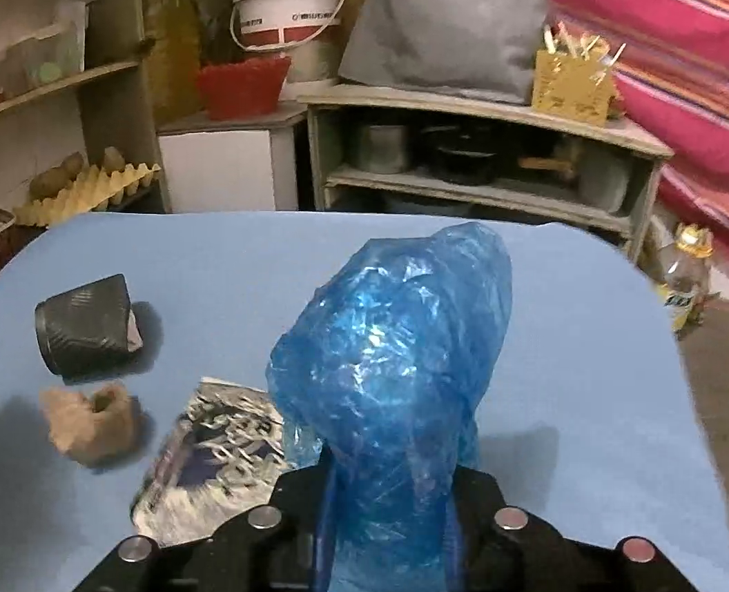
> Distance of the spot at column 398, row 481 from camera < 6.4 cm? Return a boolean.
False
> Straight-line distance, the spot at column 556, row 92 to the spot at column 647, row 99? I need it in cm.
46.4 cm
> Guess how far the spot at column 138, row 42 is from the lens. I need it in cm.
71.0 cm
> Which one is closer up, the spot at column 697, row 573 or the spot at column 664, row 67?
The spot at column 697, row 573
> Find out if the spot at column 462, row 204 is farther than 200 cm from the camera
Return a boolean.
False
